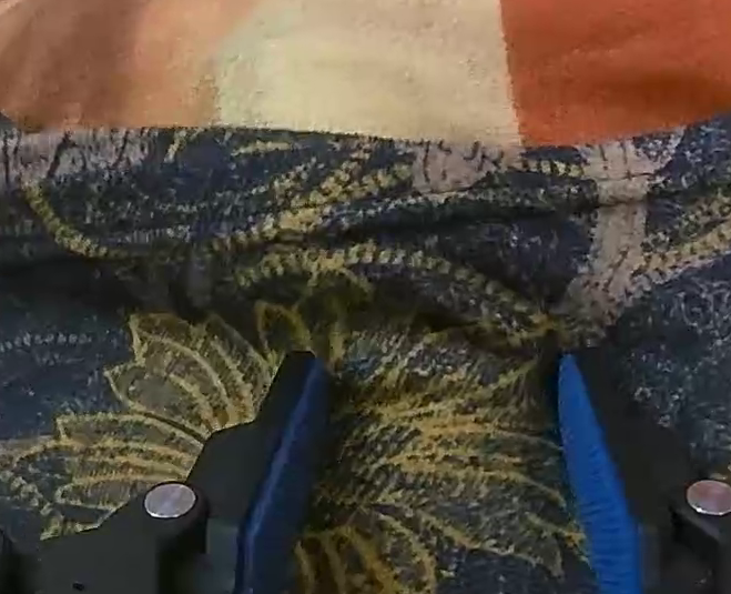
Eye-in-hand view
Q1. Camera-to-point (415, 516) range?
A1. It's 10.3 centimetres away.

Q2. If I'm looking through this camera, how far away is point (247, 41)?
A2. That's 14.7 centimetres.

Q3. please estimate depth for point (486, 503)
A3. Around 10.2 centimetres.

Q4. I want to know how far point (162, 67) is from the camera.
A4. About 14.7 centimetres.

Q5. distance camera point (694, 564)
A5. Looks like 6.9 centimetres.

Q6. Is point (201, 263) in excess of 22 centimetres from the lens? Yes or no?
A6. No.

